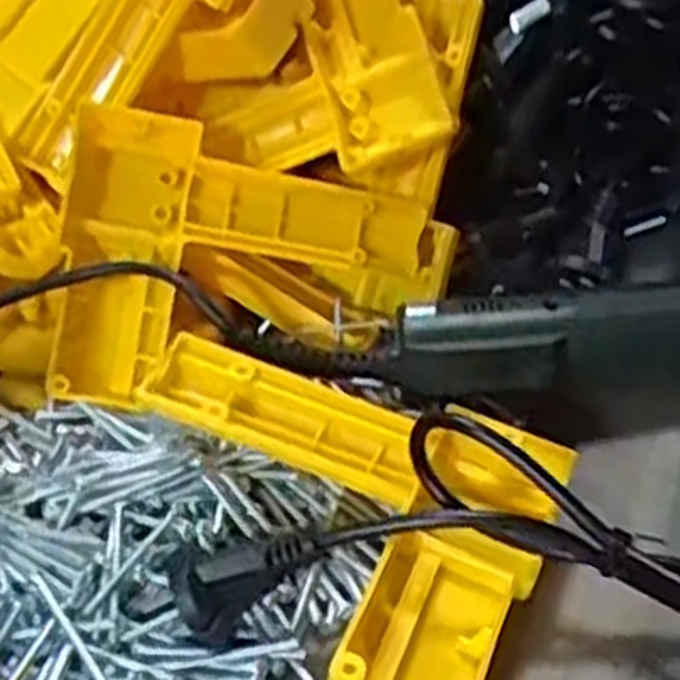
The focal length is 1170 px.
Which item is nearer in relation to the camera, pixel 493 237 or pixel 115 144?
pixel 115 144

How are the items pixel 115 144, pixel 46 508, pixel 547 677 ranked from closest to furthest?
pixel 547 677 → pixel 46 508 → pixel 115 144

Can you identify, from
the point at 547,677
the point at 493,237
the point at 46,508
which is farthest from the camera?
the point at 493,237

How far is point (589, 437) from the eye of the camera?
17.93 inches

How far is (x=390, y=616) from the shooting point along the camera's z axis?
374mm

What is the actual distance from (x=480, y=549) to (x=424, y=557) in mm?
19

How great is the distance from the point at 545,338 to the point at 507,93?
0.162 metres

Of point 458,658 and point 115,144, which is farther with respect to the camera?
point 115,144

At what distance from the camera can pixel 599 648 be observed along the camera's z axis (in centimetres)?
37.1

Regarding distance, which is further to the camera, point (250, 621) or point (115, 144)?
point (115, 144)

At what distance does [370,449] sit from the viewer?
407 millimetres

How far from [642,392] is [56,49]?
28.2 centimetres

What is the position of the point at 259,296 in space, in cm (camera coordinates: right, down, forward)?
(-3.4, -1.9, 50.1)

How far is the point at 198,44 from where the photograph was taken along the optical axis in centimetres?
49.2

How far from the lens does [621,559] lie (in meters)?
0.355

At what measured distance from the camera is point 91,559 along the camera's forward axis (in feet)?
1.296

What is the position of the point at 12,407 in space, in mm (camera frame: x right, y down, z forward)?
(-140, 29, 514)

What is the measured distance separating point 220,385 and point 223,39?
155 mm

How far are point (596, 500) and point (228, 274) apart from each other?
0.611 ft

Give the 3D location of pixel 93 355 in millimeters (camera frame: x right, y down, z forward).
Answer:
(-99, 6, 481)

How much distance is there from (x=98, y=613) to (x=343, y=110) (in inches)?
9.20

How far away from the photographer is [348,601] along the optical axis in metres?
0.397

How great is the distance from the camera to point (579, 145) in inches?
22.78
